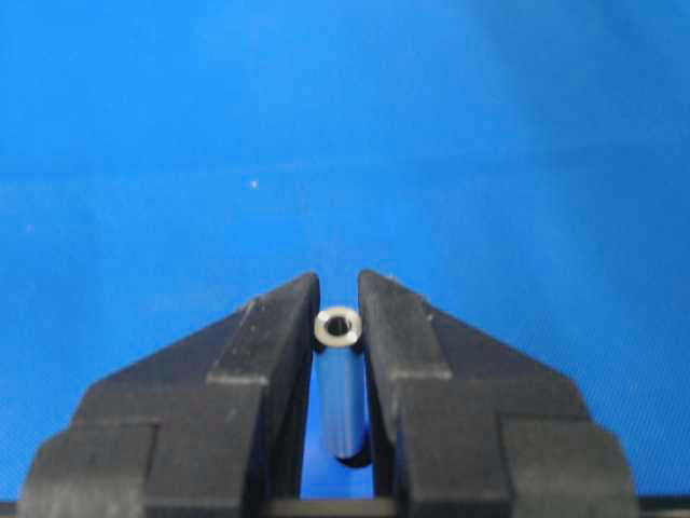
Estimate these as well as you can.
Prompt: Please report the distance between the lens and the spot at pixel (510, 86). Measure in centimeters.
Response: 27.1cm

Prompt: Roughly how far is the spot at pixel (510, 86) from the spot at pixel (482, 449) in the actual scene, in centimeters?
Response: 21.8cm

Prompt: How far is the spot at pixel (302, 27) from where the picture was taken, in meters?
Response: 0.284m

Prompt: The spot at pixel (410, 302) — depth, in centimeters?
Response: 13.2cm

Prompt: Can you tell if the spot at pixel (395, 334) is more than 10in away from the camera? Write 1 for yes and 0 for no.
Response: 0

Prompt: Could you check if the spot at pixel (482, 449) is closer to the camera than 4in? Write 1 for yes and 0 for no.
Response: 1

